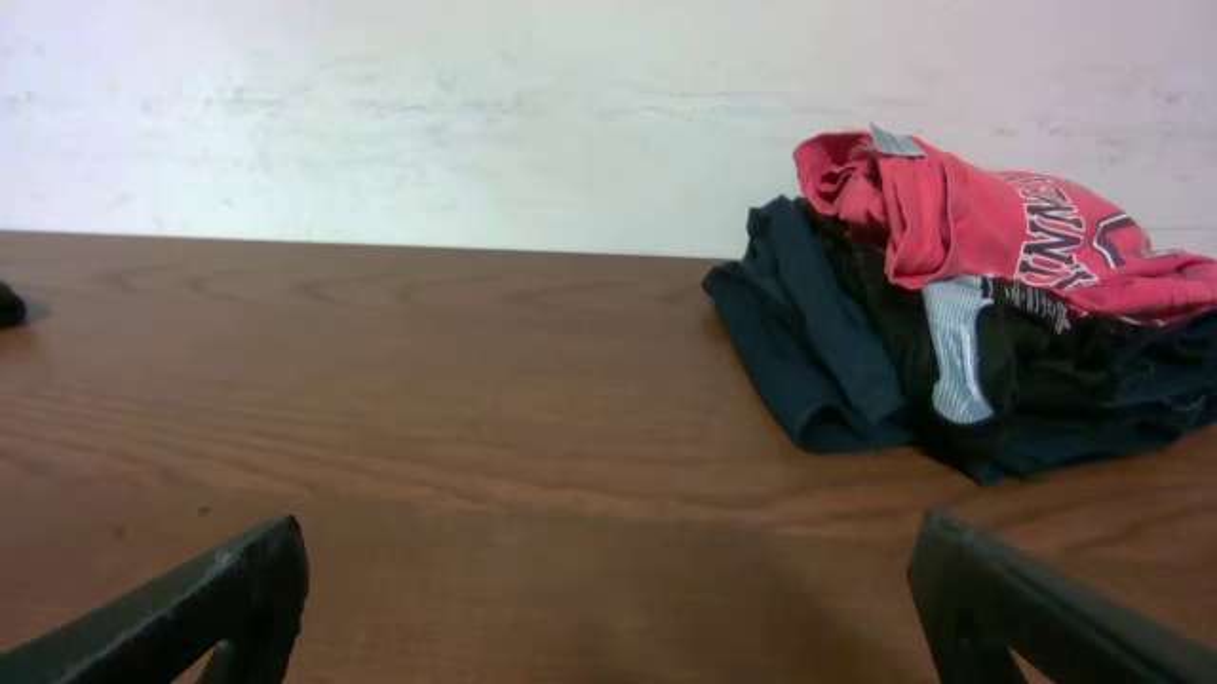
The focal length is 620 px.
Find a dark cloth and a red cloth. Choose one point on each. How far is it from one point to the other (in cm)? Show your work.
Dark cloth: pixel (809, 348), depth ≈ 40.1 cm
Red cloth: pixel (961, 219), depth ≈ 38.0 cm
Offset across the image ≈ 11.9 cm
Depth offset = 40.1 − 38.0 = 2.1 cm
Straight-line distance = √(offset across the image² + depth offset²) = √(11.9² + 2.1²) = 12.1 cm
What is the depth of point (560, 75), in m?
0.534
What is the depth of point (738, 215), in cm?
57.7
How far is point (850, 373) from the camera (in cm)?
36.6
